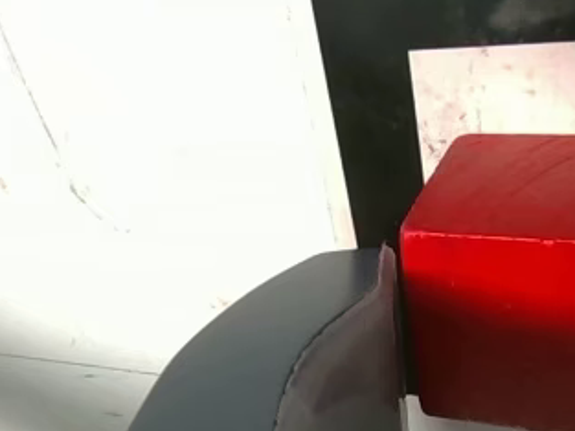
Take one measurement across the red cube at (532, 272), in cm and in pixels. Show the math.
Real span ≈ 5.3 cm
Edge pixels: (527, 428), (537, 137)
Apparent span = √((537 - 527)² + (428 - 137)²) = 291 px
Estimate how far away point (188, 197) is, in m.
0.174
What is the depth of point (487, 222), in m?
0.112
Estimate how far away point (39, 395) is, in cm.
24.7
